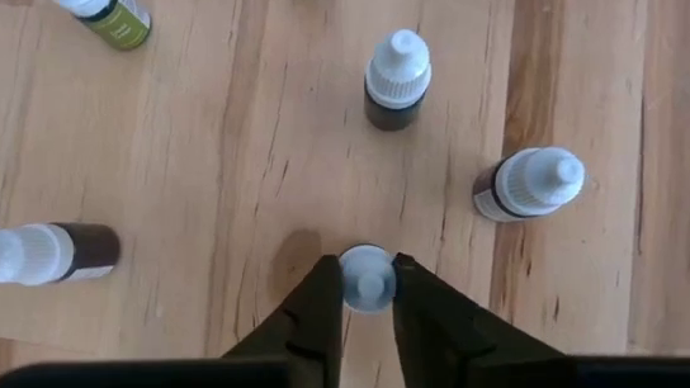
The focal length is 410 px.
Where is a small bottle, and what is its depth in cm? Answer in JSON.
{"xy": [34, 255], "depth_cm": 11.1}
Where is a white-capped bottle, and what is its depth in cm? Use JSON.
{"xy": [397, 69], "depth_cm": 10.2}
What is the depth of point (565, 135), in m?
0.14
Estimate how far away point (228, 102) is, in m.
0.15
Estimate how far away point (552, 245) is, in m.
0.14
